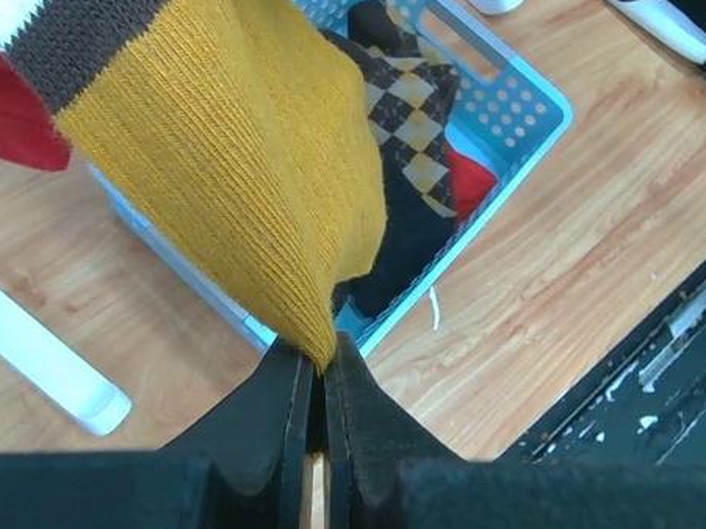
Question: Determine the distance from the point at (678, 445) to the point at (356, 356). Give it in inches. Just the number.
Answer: 19.2

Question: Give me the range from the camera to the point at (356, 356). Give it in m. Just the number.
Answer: 0.121

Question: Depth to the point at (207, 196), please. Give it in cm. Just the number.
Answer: 9.9

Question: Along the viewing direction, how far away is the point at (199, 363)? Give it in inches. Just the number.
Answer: 17.8

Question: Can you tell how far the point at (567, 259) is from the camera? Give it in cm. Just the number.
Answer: 56.4

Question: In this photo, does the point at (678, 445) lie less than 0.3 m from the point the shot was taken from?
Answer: Nope

